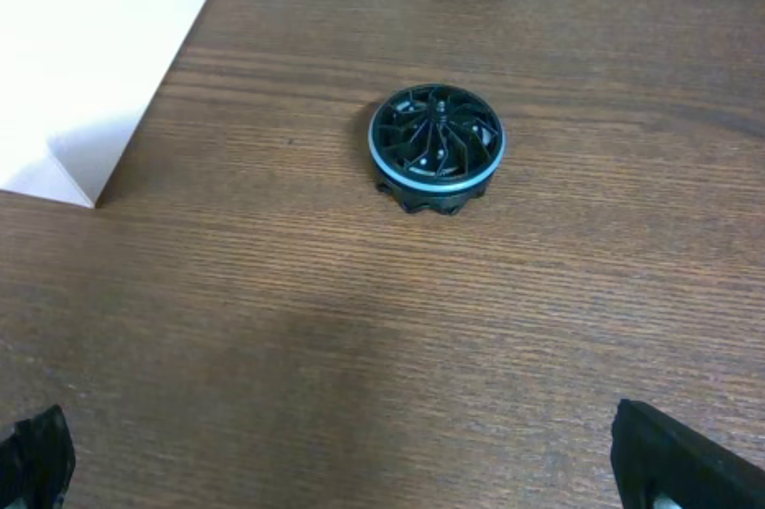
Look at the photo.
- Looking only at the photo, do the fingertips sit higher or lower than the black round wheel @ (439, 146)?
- The fingertips are lower in the photo.
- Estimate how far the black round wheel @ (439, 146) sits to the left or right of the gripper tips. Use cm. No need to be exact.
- For the black round wheel @ (439, 146): 4 centimeters to the right.
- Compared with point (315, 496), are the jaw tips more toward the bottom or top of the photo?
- The jaw tips are closer to the top edge than point (315, 496).
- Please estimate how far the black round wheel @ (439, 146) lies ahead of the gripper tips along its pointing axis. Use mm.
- 129 millimeters along the approach axis.
